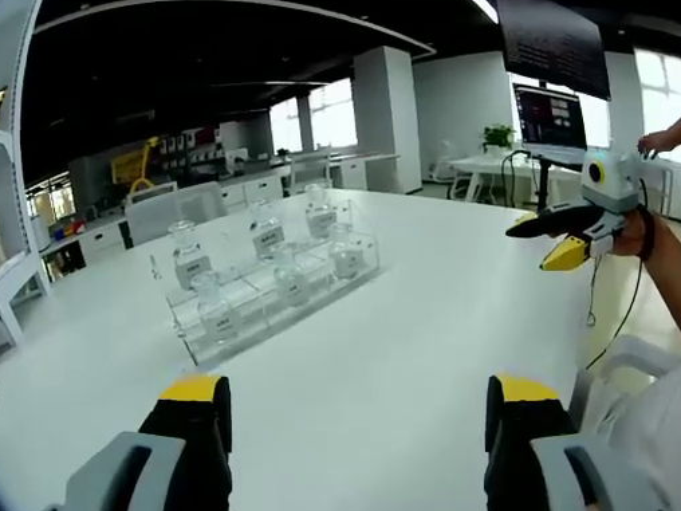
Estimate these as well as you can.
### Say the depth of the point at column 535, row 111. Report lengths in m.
0.71

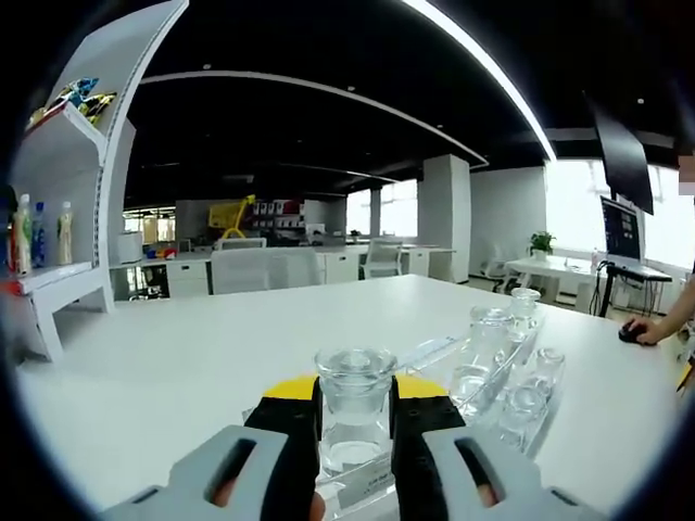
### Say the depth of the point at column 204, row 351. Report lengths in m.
0.34

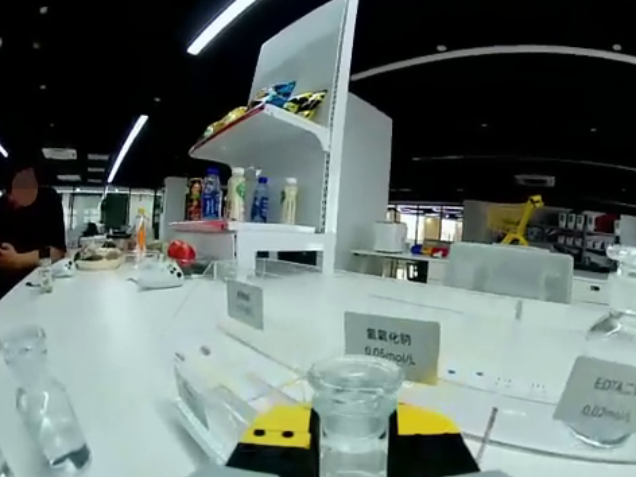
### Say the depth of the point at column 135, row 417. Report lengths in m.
0.16

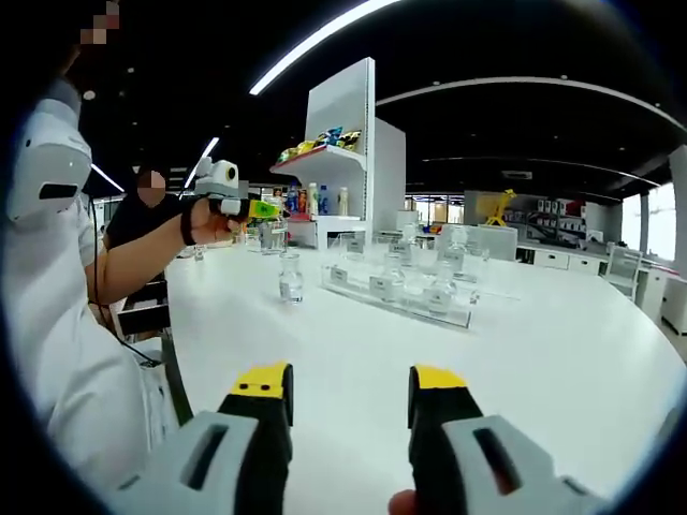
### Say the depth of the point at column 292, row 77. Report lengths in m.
2.21

